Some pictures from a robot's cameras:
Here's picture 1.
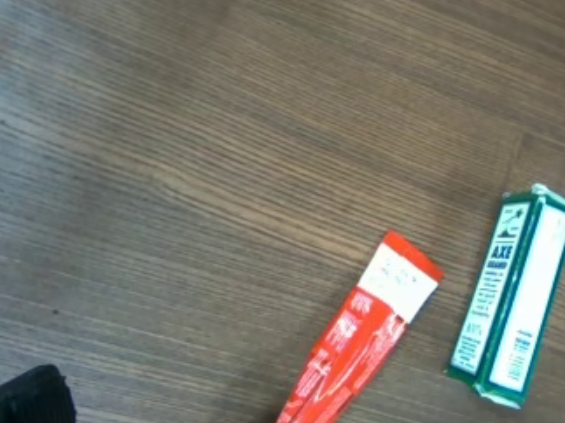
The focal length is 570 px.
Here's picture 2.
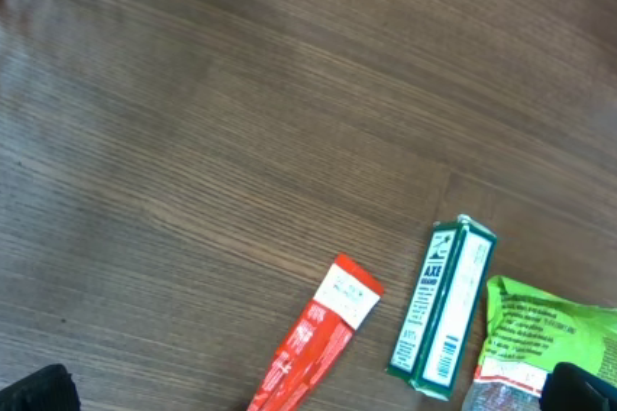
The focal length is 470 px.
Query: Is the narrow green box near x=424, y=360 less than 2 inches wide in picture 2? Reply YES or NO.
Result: YES
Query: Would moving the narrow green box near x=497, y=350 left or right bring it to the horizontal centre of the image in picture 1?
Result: Left
